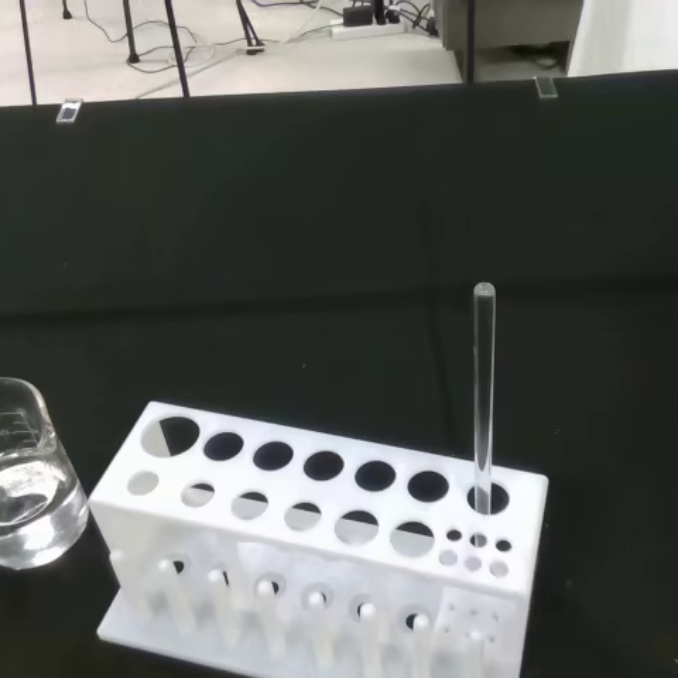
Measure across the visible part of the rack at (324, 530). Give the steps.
Actual size ≈ 22.9 cm
Opposite edges: (93, 517), (530, 600)
Size in the image = √((530 − 93)² + (600 − 517)²) = 445 px
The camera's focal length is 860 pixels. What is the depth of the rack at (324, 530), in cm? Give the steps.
Depth = focal length × actual size / size in the image = 860 × 22.9 / 445 = 44.3 cm
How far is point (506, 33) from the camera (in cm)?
226.8
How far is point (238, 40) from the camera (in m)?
2.643
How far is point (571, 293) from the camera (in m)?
0.687
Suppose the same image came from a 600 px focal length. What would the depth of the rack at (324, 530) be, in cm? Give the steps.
Depth = focal length × actual size / size in the image = 600 × 22.9 / 445 = 30.9 cm
